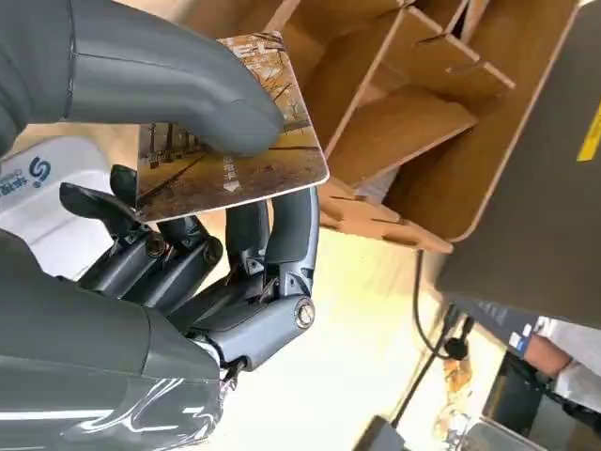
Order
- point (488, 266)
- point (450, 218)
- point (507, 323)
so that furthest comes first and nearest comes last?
point (507, 323) > point (488, 266) > point (450, 218)

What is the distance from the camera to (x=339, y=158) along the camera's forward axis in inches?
9.38

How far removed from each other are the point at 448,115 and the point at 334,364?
0.773ft

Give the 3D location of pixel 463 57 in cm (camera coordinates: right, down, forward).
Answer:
(9.6, -9.9, 24.5)

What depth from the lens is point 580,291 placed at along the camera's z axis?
307 millimetres

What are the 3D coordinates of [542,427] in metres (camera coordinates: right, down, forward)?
(1.576, 1.325, 2.719)

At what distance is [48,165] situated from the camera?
195 millimetres

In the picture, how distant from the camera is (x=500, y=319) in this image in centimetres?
52.4

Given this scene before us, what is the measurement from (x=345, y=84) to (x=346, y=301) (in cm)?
20.4

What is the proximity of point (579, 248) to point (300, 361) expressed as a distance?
23.9cm

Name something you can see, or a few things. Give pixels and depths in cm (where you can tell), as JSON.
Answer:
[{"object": "card", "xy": [230, 155]}, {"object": "white sensor", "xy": [33, 183], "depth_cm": 19.2}]

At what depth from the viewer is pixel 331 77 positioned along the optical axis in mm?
252

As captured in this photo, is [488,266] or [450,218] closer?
[450,218]

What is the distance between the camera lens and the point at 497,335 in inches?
20.63

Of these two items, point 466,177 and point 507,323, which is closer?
point 466,177

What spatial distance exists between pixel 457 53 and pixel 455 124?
1.60 inches

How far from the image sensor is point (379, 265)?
1.280 feet

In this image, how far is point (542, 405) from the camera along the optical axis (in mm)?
2757
